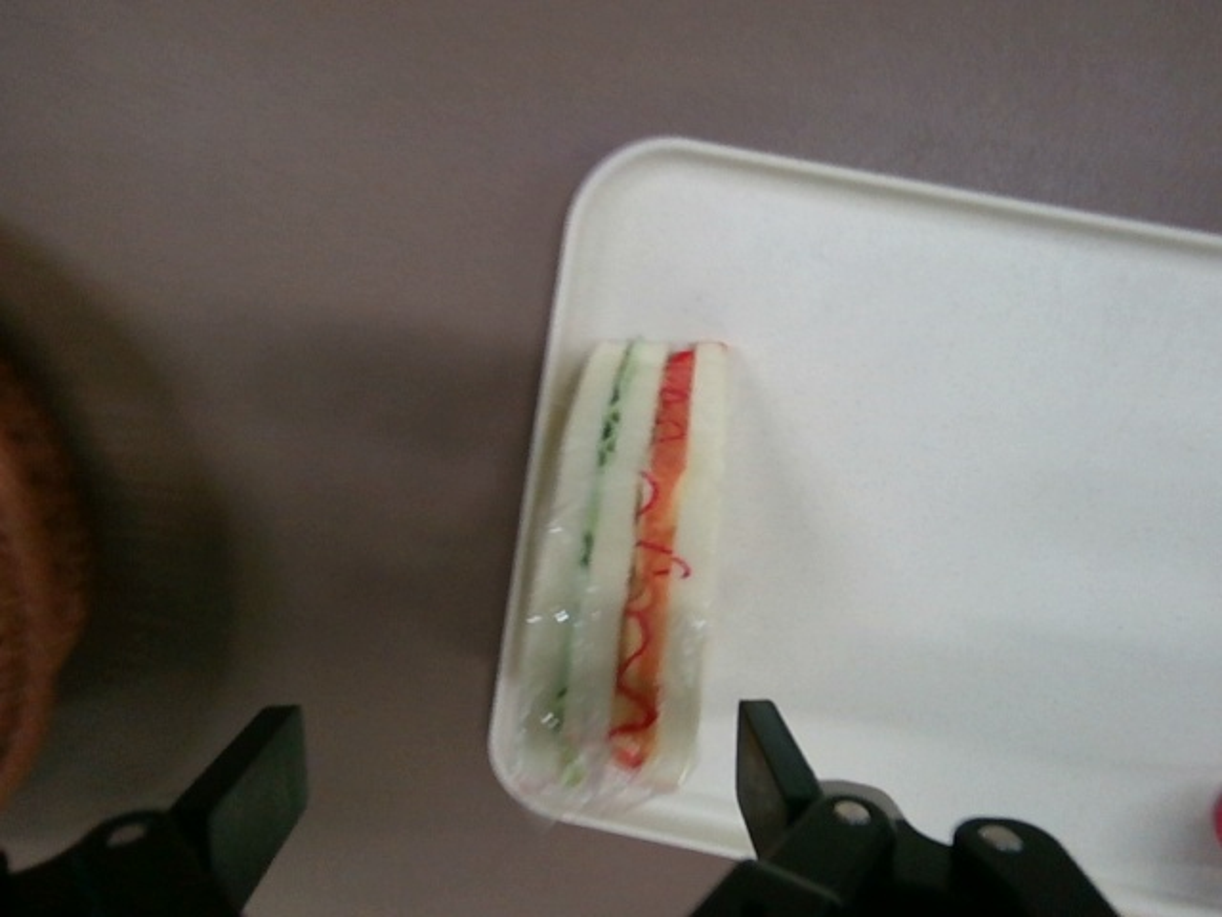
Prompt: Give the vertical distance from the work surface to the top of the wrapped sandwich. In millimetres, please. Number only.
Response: 98

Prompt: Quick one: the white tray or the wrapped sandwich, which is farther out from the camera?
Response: white tray

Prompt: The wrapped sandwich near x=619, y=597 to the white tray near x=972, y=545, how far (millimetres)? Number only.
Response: 150

